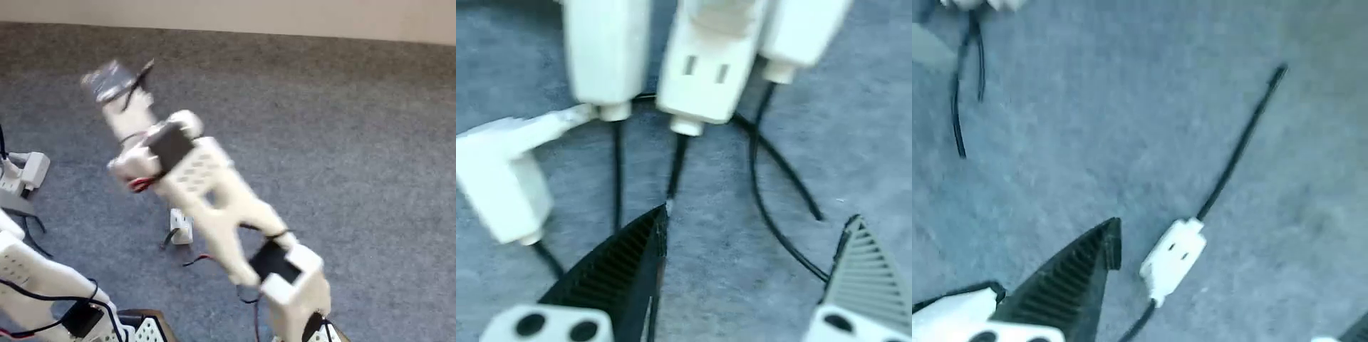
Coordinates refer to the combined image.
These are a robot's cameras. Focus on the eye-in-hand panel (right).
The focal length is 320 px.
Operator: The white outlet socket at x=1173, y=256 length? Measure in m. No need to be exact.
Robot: Approx. 0.07m
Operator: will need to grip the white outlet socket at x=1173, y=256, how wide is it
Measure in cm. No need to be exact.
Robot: Approx. 3cm
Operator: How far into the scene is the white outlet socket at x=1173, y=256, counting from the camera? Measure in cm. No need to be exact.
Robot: Approx. 24cm
